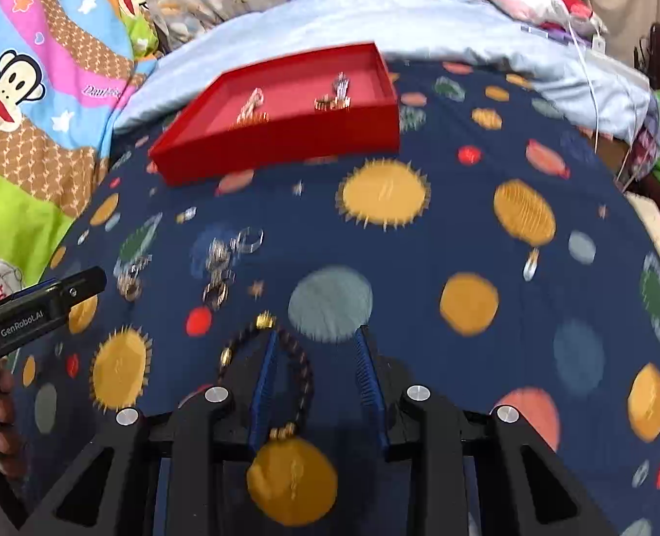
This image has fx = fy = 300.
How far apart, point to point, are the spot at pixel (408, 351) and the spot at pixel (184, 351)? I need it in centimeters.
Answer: 13.6 cm
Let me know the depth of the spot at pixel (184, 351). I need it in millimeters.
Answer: 172 mm
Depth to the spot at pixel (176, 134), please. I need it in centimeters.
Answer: 28.8 cm
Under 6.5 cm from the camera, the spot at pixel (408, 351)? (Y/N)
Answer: N
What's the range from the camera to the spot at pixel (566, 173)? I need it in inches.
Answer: 7.9 in
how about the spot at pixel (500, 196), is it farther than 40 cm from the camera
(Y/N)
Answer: N
